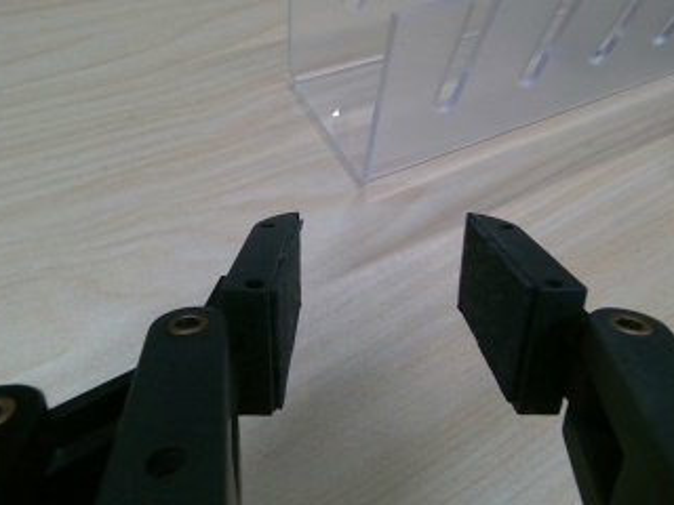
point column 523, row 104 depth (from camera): 0.179 m
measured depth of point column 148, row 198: 0.161 m
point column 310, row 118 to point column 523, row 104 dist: 0.086 m
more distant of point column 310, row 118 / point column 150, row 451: Point column 310, row 118
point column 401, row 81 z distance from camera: 0.134 m
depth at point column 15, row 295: 0.138 m
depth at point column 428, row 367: 0.136 m
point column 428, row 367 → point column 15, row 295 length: 0.125 m
